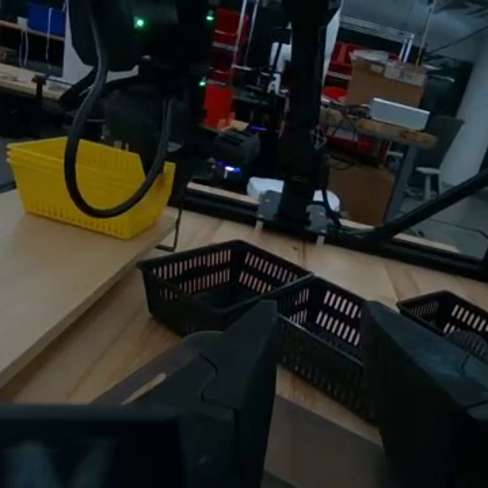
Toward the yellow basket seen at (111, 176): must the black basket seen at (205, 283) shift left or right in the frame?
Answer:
Left.
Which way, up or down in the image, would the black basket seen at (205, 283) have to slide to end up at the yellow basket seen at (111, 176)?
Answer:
Up.
